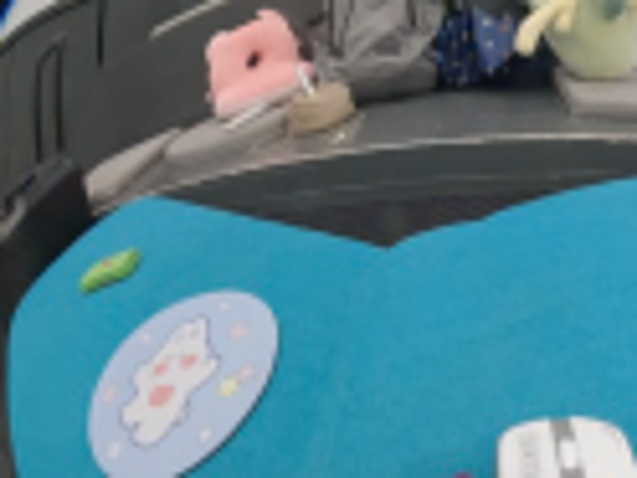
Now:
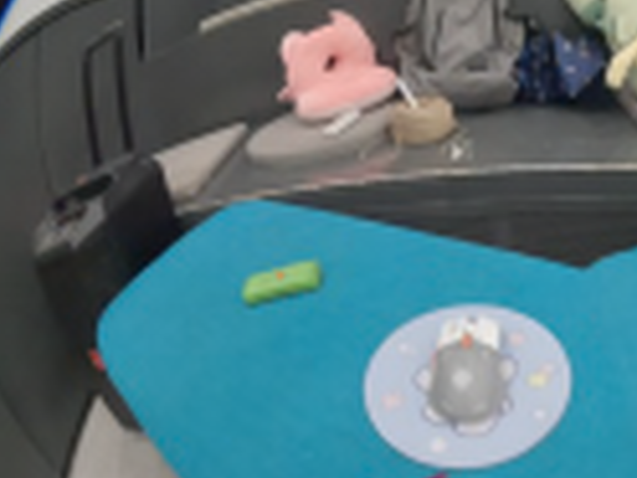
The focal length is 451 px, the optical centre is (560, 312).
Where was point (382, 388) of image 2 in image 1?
[109, 380]
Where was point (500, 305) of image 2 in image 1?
[250, 289]
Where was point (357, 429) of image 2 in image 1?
[83, 420]
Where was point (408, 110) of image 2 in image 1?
[304, 98]
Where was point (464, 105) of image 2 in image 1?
[373, 92]
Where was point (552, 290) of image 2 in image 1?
[321, 270]
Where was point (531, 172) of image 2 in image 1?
[405, 148]
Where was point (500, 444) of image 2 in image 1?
[155, 465]
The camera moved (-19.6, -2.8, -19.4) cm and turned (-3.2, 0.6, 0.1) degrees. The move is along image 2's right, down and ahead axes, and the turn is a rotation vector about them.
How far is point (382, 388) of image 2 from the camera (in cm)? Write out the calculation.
Same point in image 1: (109, 380)
Lens distortion: too large to triangulate
Depth ~ 40.1 cm
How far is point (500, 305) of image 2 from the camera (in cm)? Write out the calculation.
Same point in image 1: (250, 289)
Lens distortion: too large to triangulate
Depth ~ 50.6 cm
